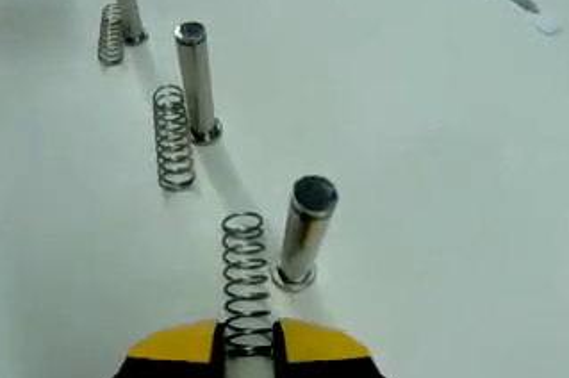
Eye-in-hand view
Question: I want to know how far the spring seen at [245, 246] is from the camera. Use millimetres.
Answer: 141 mm

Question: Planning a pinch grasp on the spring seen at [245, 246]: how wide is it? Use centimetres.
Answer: 1.6 cm

